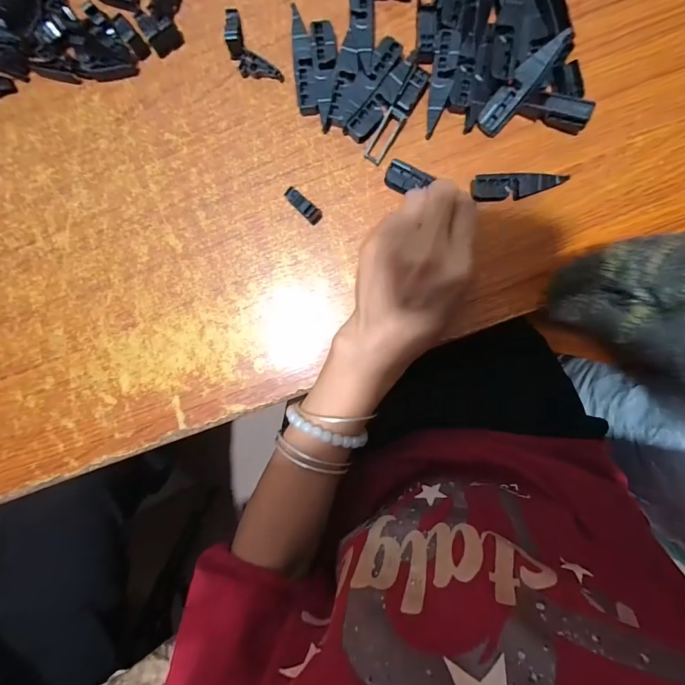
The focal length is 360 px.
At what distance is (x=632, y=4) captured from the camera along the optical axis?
0.806ft

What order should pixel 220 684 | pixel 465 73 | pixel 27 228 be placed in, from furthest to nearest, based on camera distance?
1. pixel 27 228
2. pixel 465 73
3. pixel 220 684

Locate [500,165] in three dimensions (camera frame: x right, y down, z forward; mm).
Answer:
(116, -130, 262)

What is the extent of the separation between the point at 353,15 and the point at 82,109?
0.665ft

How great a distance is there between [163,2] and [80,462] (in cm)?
33.9

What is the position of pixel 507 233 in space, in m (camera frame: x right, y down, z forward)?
(0.120, -0.080, 0.260)

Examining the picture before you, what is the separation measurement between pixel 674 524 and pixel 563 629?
1.230ft

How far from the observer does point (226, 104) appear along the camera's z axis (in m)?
0.261

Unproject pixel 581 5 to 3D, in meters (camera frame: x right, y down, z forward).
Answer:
(0.169, -0.238, 0.251)

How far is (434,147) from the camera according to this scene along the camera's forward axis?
0.262m

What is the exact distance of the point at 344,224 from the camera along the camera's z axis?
27.0 centimetres

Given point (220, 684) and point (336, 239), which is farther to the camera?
point (336, 239)

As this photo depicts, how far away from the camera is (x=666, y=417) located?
40.5 centimetres

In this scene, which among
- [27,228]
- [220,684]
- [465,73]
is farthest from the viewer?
[27,228]

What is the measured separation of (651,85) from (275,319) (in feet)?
1.053

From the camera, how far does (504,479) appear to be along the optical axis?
0.305 m

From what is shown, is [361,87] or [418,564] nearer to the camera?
[418,564]

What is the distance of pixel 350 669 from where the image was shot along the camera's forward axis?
0.165m

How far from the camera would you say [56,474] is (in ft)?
0.956

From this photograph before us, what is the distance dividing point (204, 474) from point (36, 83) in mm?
833

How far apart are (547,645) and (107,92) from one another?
41.6 centimetres

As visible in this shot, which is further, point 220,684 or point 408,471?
point 408,471

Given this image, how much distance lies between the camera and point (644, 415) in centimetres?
43.7
